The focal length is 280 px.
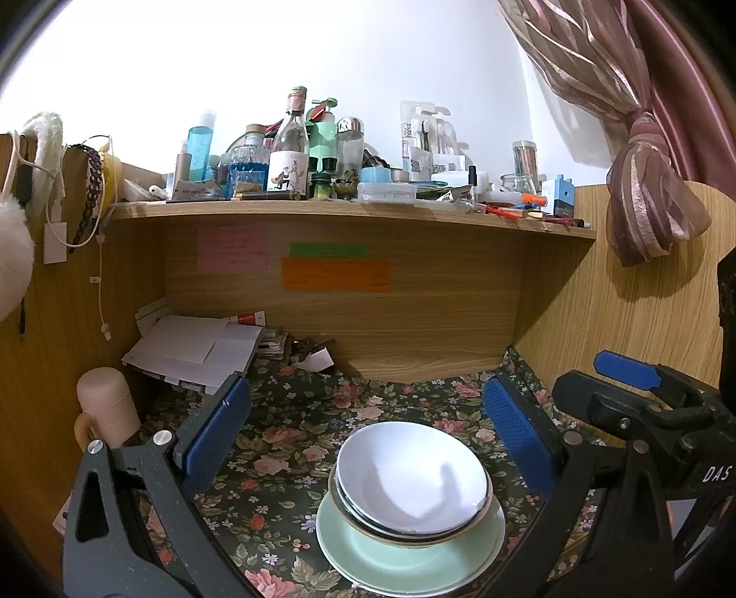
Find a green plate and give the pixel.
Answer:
(405,552)

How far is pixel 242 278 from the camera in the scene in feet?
1.65

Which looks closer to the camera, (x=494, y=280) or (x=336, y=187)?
(x=336, y=187)

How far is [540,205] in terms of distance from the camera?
36.9cm

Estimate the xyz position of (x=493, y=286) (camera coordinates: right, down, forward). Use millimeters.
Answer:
(279, -22, 586)

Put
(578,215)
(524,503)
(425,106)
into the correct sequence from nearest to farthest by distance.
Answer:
1. (524,503)
2. (578,215)
3. (425,106)

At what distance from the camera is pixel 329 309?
0.54 m

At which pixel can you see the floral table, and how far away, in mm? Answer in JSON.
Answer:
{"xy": [285, 442], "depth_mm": 373}

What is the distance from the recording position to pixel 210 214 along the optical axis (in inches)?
10.76

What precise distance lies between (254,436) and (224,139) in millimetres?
547

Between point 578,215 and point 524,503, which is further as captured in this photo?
point 578,215

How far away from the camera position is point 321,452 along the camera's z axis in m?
0.36

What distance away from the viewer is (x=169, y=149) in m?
0.42

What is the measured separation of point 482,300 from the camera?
1.935 ft

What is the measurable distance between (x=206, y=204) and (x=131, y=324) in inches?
10.57

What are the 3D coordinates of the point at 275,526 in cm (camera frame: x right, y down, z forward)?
(-10.1, 24.8, 21.5)

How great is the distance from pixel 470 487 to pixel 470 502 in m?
0.02

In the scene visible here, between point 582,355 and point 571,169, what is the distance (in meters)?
0.38

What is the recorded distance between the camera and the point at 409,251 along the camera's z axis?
1.779 ft
